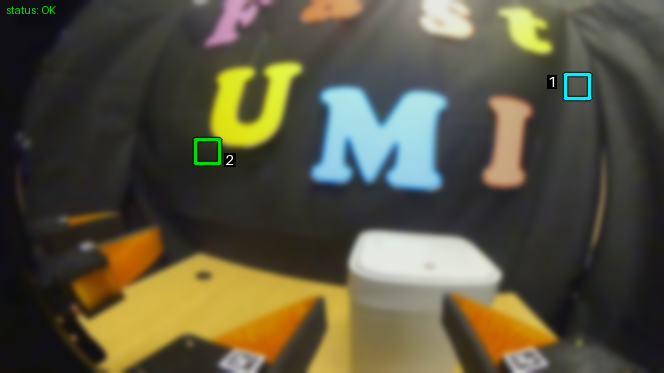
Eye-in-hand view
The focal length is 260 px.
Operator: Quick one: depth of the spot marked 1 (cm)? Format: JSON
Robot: {"value_cm": 45.8}
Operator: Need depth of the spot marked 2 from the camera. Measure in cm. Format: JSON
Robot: {"value_cm": 74.6}
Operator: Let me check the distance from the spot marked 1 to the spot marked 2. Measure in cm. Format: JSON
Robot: {"value_cm": 125.6}
